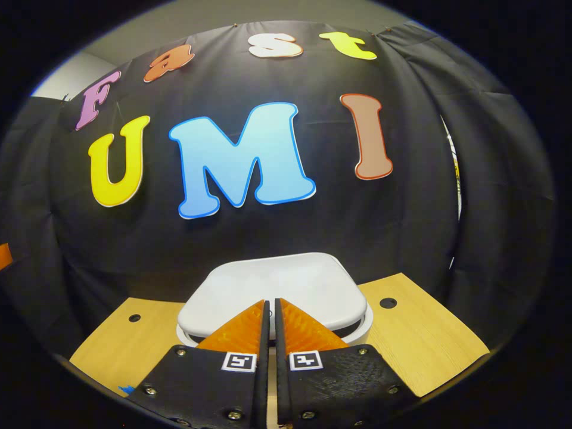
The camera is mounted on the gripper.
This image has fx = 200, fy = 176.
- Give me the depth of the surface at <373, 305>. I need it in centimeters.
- 47.2cm.
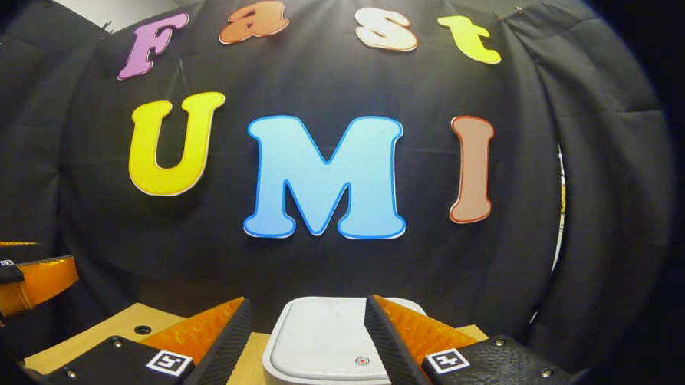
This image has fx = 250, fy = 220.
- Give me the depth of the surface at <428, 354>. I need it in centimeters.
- 7.5cm.
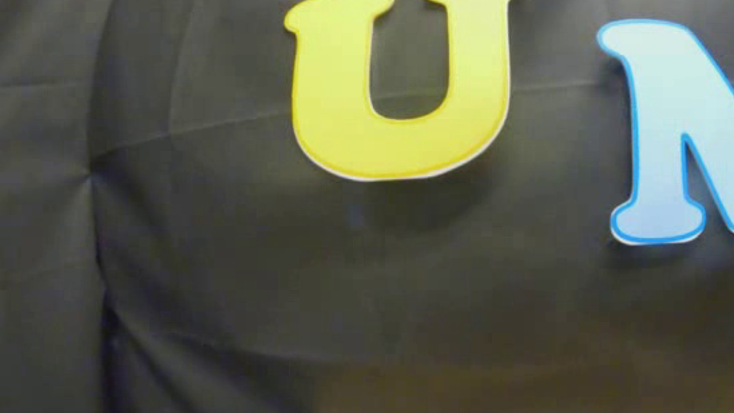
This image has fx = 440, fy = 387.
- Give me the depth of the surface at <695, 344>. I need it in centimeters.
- 43.8cm.
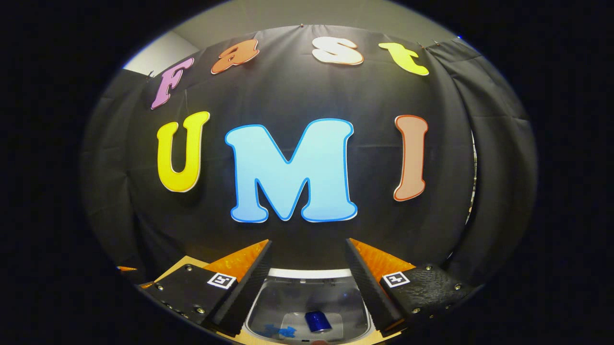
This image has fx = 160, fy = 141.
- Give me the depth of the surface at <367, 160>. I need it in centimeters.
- 38.5cm.
